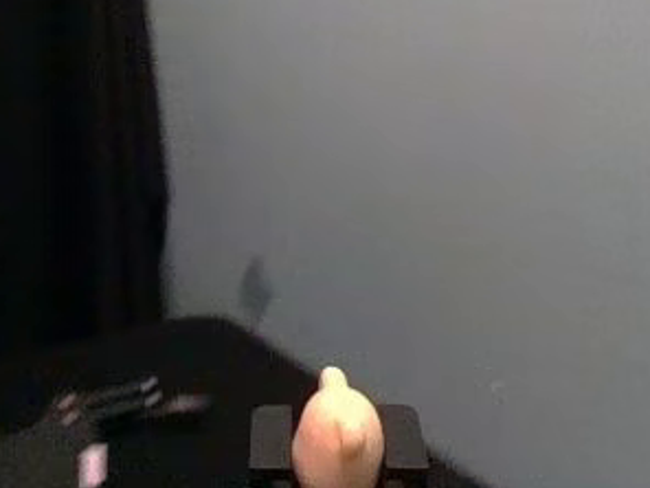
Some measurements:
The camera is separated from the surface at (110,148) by 98.4 centimeters.
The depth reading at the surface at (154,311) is 106.8 centimeters.
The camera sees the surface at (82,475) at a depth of 39.2 centimeters.
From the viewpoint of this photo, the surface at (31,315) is 102.7 centimeters away.
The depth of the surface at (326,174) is 73.1 centimeters.
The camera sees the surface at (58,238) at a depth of 102.1 centimeters.
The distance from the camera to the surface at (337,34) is 67.5 centimeters.
